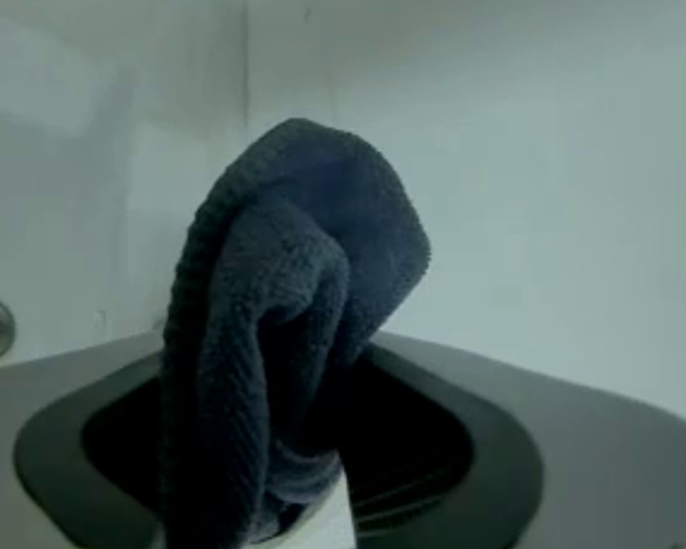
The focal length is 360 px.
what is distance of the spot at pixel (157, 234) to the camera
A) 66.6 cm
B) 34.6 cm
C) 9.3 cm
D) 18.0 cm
B
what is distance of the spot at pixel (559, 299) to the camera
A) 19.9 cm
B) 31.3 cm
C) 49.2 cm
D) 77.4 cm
A
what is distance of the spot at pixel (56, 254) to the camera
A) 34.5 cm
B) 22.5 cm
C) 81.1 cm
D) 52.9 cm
A
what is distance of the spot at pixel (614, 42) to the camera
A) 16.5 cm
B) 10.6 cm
A
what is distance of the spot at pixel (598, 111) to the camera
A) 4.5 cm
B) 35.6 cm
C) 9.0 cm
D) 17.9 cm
D
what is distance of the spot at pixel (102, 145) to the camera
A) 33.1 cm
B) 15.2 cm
A
